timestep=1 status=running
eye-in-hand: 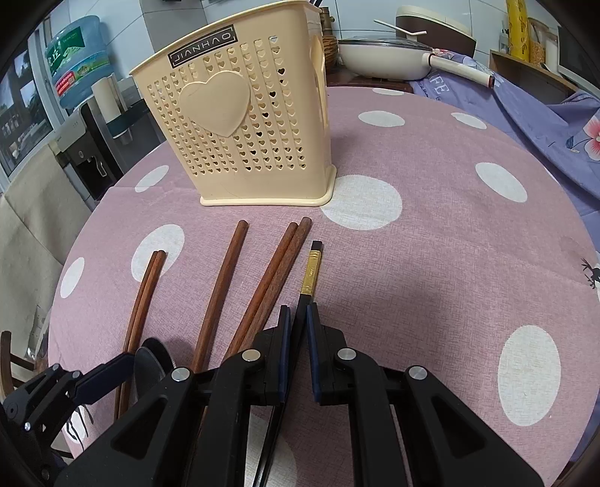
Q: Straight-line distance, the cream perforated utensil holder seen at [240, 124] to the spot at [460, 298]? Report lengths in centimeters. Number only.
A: 18.2
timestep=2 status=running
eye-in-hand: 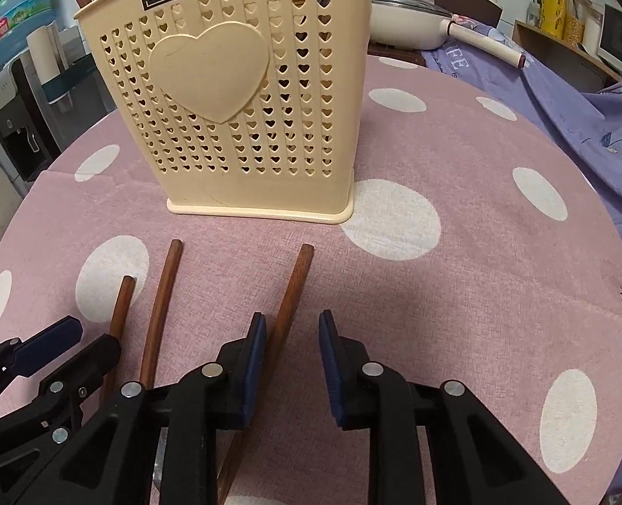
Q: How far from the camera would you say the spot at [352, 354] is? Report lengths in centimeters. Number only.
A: 9.0
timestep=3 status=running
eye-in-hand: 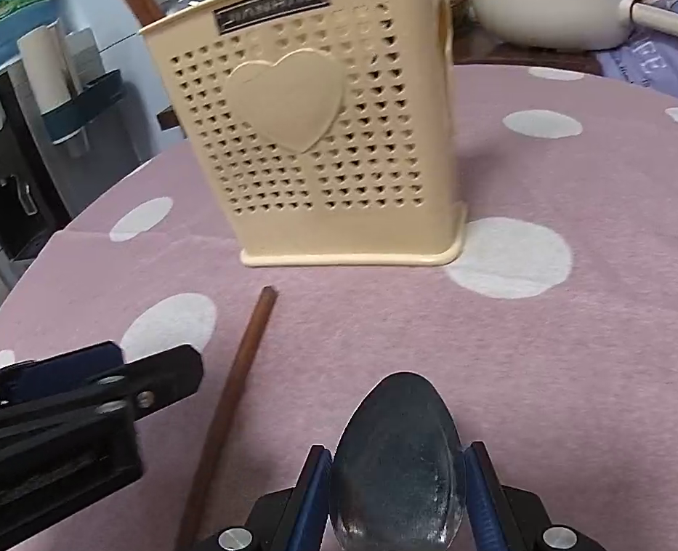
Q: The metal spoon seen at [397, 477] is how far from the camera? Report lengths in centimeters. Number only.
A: 10.4
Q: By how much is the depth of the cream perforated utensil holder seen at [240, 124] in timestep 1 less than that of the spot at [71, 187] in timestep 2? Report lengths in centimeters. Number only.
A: 7.7
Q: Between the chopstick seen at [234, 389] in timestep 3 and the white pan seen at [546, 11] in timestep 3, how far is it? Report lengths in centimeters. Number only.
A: 63.6
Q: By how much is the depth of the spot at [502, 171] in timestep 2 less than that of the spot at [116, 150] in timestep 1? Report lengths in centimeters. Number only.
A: 36.4
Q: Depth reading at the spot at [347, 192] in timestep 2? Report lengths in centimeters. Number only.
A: 15.4
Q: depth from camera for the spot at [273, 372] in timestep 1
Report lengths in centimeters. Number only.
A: 7.2
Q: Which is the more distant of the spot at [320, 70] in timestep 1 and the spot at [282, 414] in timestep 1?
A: spot at [320, 70] in timestep 1
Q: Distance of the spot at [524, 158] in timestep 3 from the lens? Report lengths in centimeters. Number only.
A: 30.1
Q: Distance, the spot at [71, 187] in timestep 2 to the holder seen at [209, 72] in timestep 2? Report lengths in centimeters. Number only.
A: 25.7
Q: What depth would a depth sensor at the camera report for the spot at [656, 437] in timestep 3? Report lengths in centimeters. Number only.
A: 12.3
